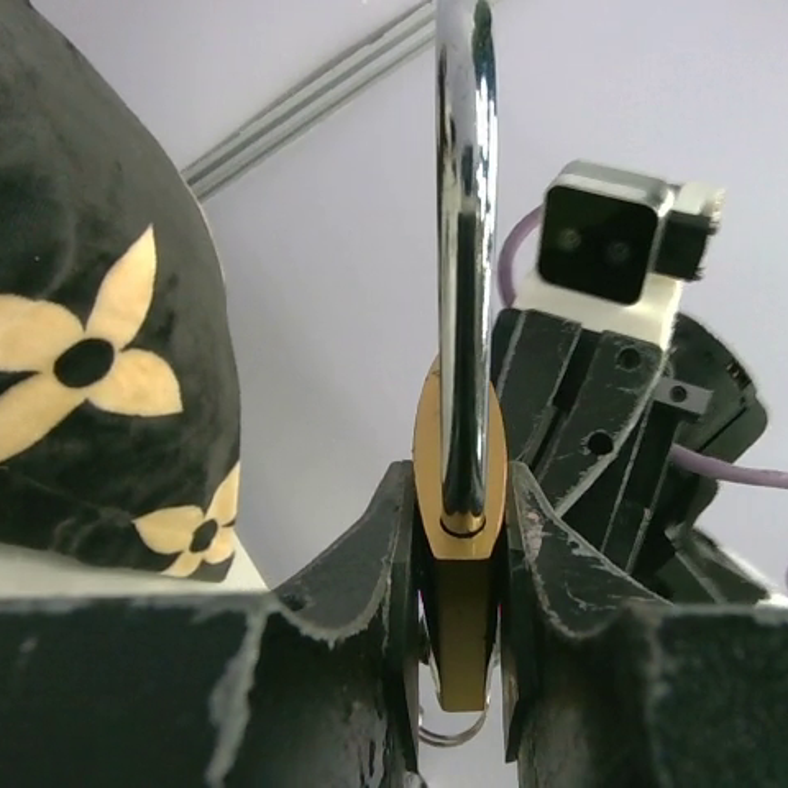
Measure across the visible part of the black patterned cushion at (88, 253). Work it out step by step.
Actual size ~ 32.1 cm
Edges: (88, 66), (88, 562)
Size in pixels = 562 - 66 = 496 px
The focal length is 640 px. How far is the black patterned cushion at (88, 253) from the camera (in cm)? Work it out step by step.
Distance from the camera = focal length * actual size / size in pixels = 640 * 32.1 / 496 = 41.4 cm
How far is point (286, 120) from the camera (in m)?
0.770
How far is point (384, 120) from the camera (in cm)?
77.4
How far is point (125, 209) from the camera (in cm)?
37.7
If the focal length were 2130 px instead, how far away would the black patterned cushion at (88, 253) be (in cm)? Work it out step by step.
Distance from the camera = focal length * actual size / size in pixels = 2130 * 32.1 / 496 = 137.8 cm
